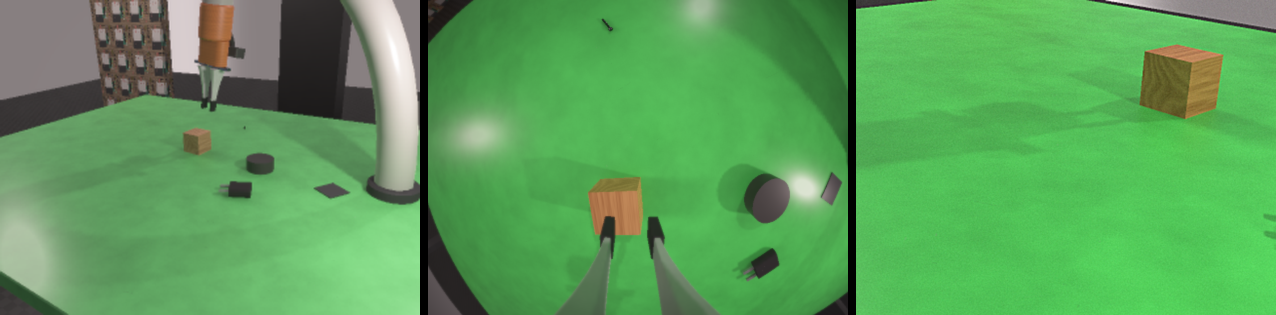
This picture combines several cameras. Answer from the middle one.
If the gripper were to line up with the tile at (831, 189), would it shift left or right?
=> I'd say right.
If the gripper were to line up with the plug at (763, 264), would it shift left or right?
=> I'd say right.
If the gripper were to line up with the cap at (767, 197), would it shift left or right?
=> I'd say right.
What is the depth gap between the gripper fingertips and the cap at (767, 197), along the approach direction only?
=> Still 0.058 meters.
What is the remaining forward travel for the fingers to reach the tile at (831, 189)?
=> Close to 0.060 meters.
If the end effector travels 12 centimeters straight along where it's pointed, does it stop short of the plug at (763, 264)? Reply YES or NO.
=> NO
